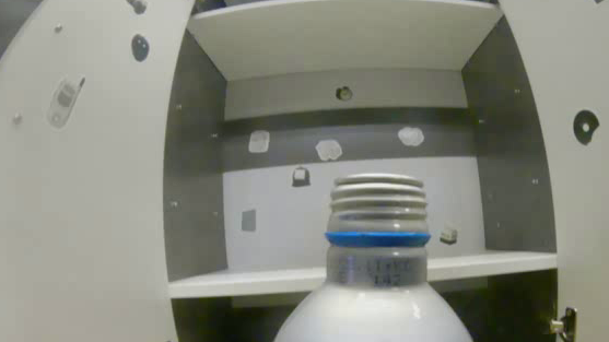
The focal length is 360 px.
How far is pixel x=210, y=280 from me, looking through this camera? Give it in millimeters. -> 359
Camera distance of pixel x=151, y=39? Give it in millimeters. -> 357
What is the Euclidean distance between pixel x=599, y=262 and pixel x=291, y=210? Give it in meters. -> 0.493
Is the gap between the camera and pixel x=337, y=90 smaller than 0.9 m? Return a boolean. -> true
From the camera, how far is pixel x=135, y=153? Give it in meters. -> 0.332
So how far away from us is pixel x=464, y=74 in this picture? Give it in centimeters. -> 65.2
